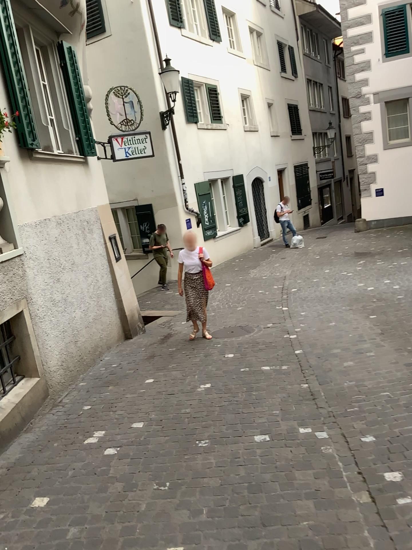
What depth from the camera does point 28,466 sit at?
331cm

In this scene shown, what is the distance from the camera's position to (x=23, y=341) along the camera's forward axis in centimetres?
439

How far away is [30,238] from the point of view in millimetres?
4711

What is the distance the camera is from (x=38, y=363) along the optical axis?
446 centimetres

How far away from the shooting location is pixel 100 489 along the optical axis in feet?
9.49

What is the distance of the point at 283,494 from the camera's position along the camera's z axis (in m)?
2.65

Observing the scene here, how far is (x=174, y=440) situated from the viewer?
137 inches

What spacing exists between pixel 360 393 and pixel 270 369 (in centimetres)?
115

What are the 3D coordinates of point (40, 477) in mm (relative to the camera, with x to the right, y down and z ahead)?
(-1138, 1393, 3141)

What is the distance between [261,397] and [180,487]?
151 cm

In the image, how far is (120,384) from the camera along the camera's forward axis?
4992mm

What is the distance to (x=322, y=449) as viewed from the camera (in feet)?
10.2

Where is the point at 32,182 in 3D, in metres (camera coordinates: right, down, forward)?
(-1.84, -0.95, 4.82)

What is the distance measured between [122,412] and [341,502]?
2.23 meters

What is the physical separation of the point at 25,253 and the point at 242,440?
2.73m

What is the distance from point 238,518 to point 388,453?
1103 mm

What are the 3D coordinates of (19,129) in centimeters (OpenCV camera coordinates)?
(-185, -143, 453)
